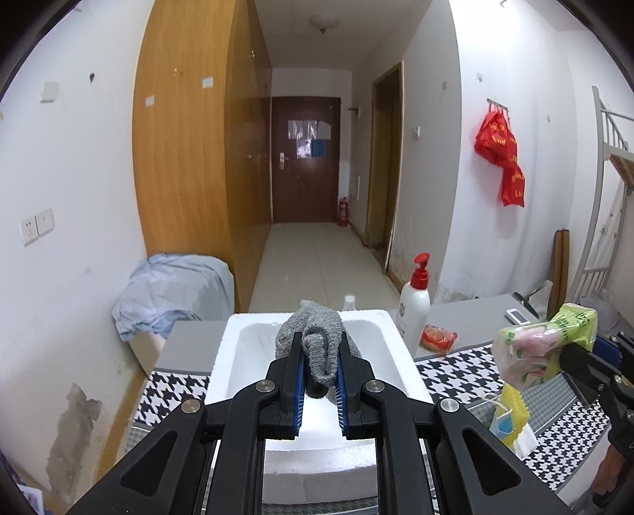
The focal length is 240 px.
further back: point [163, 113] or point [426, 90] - Point [426, 90].
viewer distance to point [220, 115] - 1.0 m.
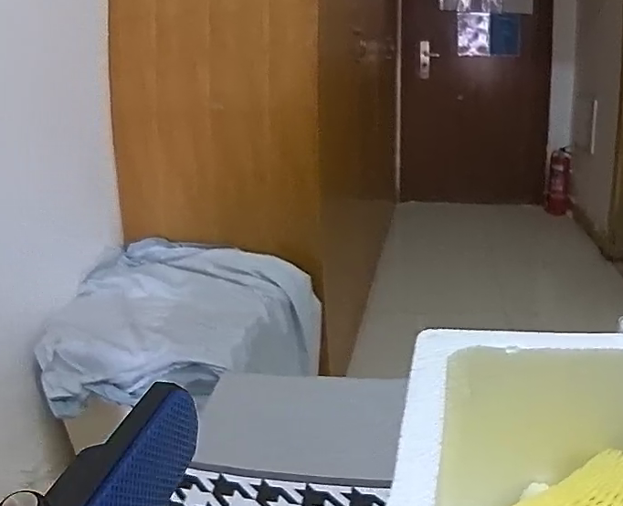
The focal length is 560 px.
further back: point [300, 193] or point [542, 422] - Point [300, 193].
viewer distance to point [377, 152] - 2.7 m.
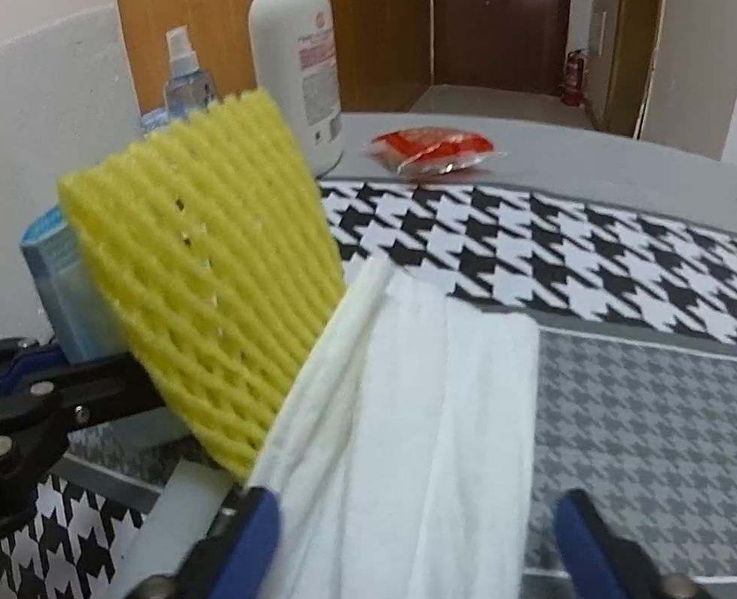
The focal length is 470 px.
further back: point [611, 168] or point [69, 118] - Point [611, 168].
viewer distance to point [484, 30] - 3.1 m.
